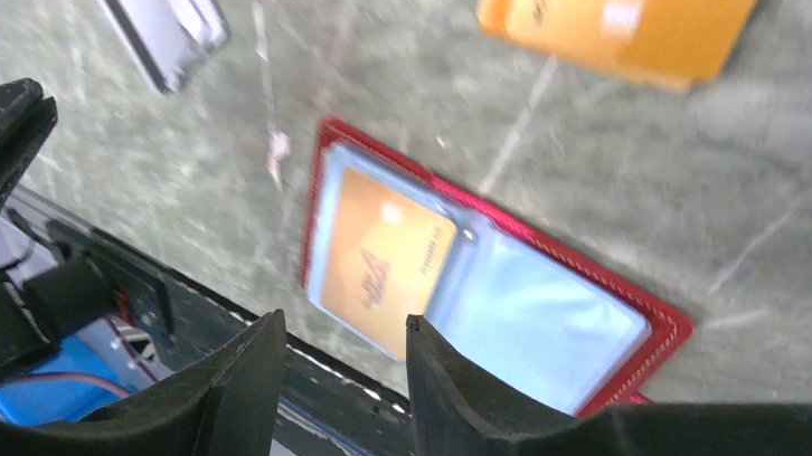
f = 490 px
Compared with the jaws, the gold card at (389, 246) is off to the right.
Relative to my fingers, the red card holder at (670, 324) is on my right.
